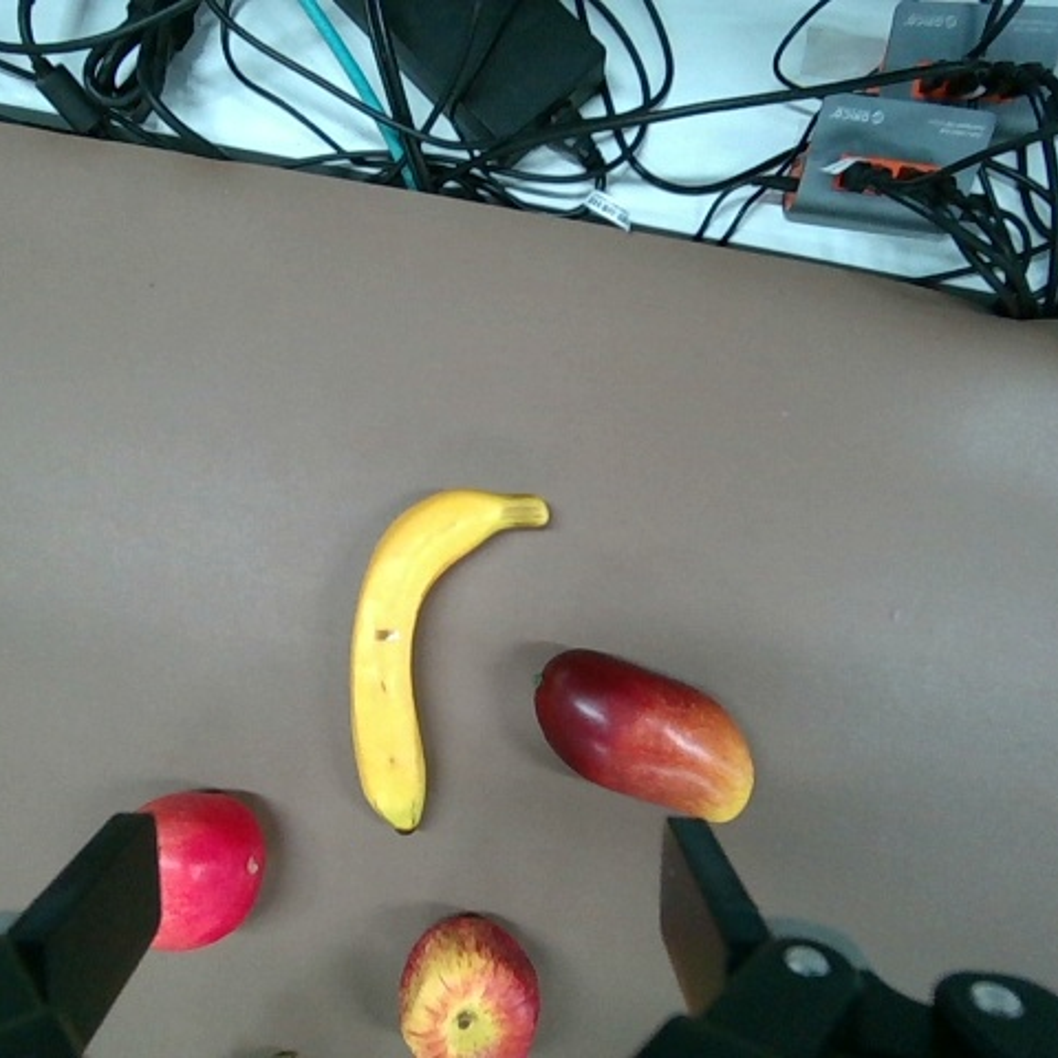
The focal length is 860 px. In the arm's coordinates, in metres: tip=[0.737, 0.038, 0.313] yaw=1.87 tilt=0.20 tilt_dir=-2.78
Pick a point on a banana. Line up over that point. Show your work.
Banana: at (400, 651)
Where the gripper would land: (455, 713)
Gap right in the image ≈ -0.027 m
Gap up in the image ≈ 0.037 m
Image right, in the arm's axes = (cos(yaw), sin(yaw)) = (cos(1.87), sin(1.87)) = (-0.295, 0.956)
Image up, in the arm's axes = (-sin(yaw), cos(yaw)) = (-0.956, -0.295)
Move = gap right · image right + gap up · image up = -0.027 · (-0.295, 0.956) + 0.037 · (-0.956, -0.295) = (-0.027, -0.037) m
Target = tip + move = (0.737, 0.038) + (-0.027, -0.037) = (0.710, 0.001) m
Length of the move = √((-0.027)² + (-0.037)²) = 0.046 m
Already lined up (within 0.02 m)? 0.046 ≥ 0.02, so no
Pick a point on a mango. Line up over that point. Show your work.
Mango: at (644, 732)
Where the gripper would land: (455, 713)
Gap right in the image ≈ 0.095 m
Gap up in the image ≈ -0.005 m
Image right, in the arm's axes = (cos(yaw), sin(yaw)) = (cos(1.87), sin(1.87)) = (-0.295, 0.956)
Image up, in the arm's axes = (-sin(yaw), cos(yaw)) = (-0.956, -0.295)
Move = gap right · image right + gap up · image up = 0.095 · (-0.295, 0.956) + (-0.005) · (-0.956, -0.295) = (-0.023, 0.092) m
Target = tip + move = (0.737, 0.038) + (-0.023, 0.092) = (0.714, 0.130) m
Length of the move = √((-0.023)² + 0.092²) = 0.095 m
Already lined up (within 0.02 m)? 0.095 ≥ 0.02, so no
